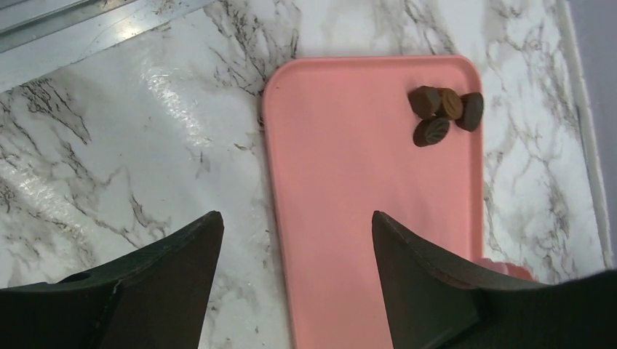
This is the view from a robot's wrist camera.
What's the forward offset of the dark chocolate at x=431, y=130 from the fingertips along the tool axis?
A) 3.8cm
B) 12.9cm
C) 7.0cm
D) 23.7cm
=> B
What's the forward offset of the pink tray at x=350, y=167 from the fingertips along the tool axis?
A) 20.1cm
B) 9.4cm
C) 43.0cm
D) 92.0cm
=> B
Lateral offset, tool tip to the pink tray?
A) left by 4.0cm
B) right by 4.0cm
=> B
